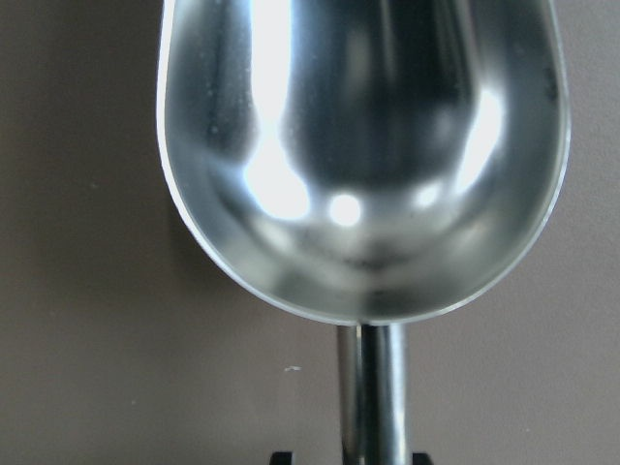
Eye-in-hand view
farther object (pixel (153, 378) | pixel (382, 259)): Pixel (153, 378)
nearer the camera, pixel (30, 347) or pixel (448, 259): Pixel (448, 259)
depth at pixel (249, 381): 0.164 m
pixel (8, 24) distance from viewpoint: 0.132 m
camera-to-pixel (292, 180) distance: 0.125 m
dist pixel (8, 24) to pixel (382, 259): 0.130 m
